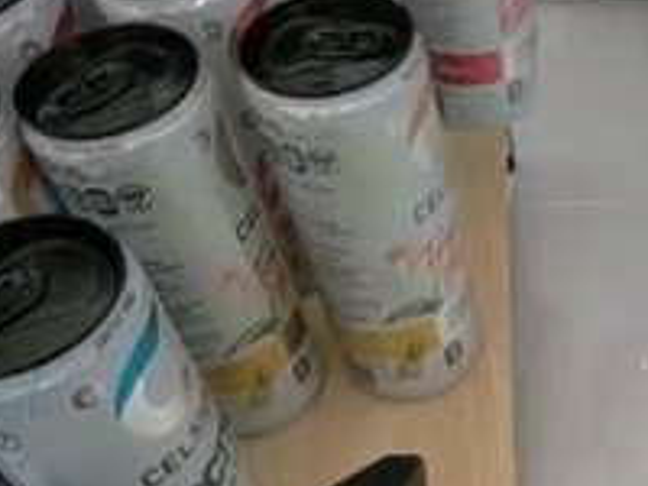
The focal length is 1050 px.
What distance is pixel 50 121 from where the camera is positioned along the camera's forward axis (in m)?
0.33

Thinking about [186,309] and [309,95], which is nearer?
[309,95]

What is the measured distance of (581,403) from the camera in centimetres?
45.4

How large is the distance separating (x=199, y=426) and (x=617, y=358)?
0.753 feet

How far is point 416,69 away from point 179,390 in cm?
11.5

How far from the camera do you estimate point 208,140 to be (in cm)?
34.0

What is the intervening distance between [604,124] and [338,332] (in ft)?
0.82

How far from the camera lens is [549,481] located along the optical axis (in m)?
0.43

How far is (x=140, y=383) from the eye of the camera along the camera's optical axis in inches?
11.21

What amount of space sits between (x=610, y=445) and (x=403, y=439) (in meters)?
0.10

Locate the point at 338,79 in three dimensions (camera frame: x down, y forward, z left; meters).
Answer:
(-0.048, 0.320, -0.006)

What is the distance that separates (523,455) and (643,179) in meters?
0.18

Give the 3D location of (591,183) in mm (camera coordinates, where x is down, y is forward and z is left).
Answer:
(-33, 549, -141)

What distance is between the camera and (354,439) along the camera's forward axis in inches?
16.38

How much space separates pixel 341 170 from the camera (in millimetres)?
332

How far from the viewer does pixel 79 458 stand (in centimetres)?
28.6

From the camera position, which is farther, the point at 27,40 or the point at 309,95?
the point at 27,40

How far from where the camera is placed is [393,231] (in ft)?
1.16

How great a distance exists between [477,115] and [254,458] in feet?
0.60

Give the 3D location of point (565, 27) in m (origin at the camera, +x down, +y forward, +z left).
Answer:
(-0.135, 0.645, -0.149)
